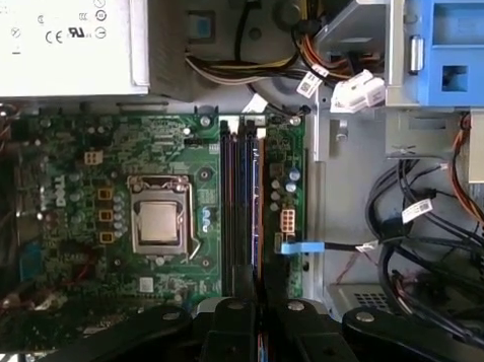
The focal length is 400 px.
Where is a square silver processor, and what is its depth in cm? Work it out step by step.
Pixel: (160, 197)
Endpoints: (160, 175), (160, 255)
Span in the image = 255 − 175 = 80 px
Actual span ≈ 6.6 cm
Distance = focal length × actual span / span in the image = 400 × 6.6 / 80 = 33.0 cm
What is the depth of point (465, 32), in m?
0.167
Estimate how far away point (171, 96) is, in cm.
24.5
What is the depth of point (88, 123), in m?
0.328
